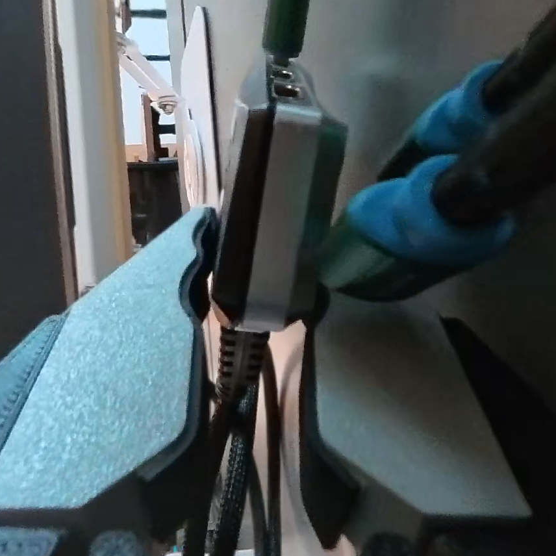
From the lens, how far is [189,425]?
0.073 metres

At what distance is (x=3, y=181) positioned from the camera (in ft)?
1.061

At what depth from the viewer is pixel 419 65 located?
117 mm

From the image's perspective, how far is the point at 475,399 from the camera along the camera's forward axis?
8.0 centimetres

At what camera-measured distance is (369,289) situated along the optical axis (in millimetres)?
80

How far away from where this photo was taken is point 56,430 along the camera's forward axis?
7.3 centimetres

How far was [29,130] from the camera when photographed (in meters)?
0.314

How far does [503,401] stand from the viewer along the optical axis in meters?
0.080

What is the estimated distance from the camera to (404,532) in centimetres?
6.5

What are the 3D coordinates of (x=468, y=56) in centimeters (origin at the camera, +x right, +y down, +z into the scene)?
(3.6, -4.3, 10.1)

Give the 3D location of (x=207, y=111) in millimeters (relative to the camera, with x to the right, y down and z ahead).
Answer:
(-53, -124, 383)

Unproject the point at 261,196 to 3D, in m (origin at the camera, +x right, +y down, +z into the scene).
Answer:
(-0.003, -0.013, 0.084)
